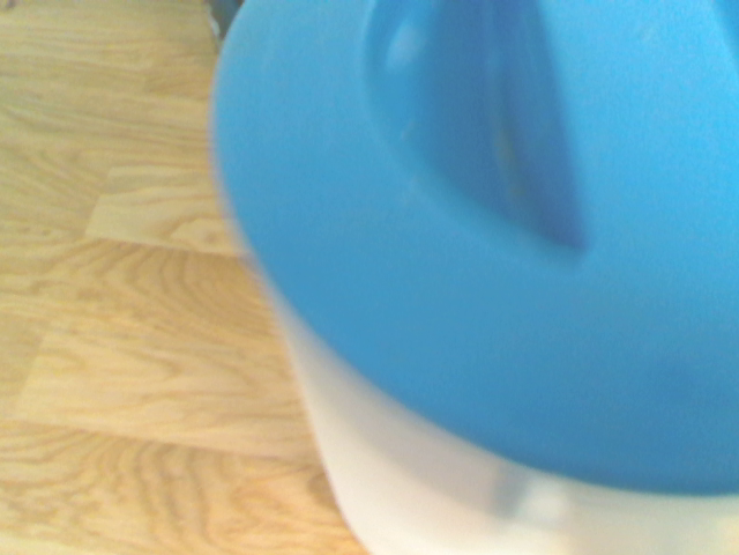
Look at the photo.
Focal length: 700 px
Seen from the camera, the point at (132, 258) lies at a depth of 36.4 centimetres.
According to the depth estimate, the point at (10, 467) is 31.3 centimetres from the camera.
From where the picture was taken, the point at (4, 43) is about 43.0 centimetres away.
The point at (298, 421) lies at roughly 32.5 centimetres from the camera.
